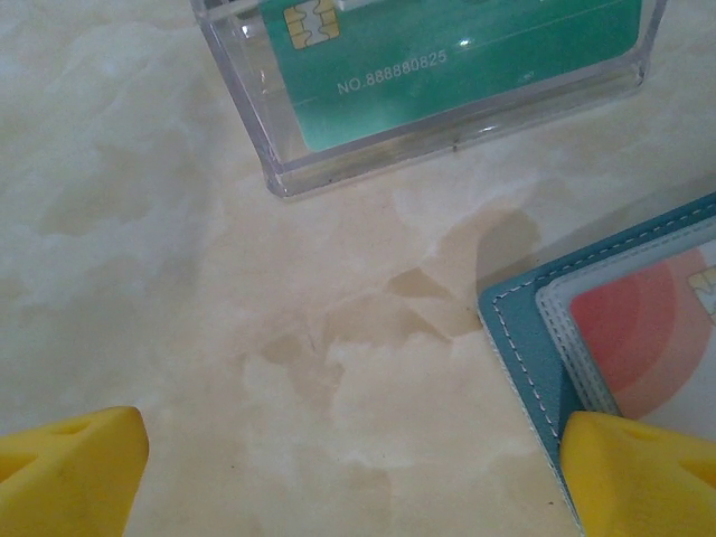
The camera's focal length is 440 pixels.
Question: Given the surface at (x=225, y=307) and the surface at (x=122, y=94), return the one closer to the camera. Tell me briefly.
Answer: The closer one is the surface at (x=225, y=307).

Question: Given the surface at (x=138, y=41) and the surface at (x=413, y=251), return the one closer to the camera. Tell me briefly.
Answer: The closer one is the surface at (x=413, y=251).

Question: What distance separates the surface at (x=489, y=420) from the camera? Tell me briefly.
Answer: Close to 10.1 centimetres.

